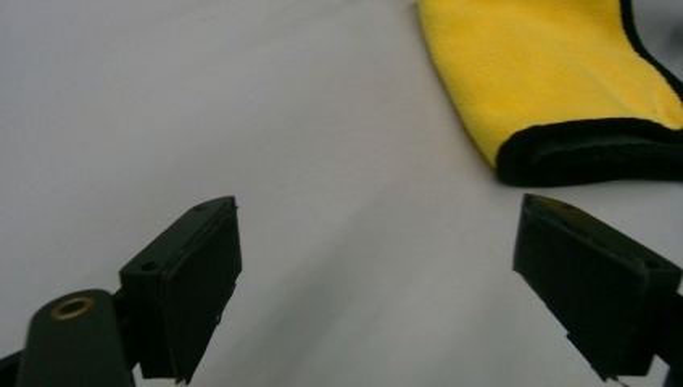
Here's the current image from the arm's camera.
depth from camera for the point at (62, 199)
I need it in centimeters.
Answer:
16.5 cm
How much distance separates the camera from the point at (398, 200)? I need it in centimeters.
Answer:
18.4 cm
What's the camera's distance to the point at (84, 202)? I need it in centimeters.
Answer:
16.5 cm
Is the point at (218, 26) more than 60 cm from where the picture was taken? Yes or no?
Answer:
no
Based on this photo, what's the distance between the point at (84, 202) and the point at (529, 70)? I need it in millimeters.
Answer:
265 mm
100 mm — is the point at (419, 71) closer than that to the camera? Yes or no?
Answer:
no
